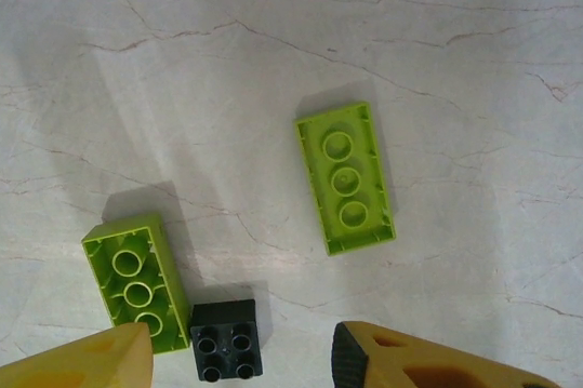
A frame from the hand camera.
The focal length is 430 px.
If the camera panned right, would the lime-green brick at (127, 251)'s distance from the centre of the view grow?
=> Yes.
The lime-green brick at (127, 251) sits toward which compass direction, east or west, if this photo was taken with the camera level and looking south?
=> East.
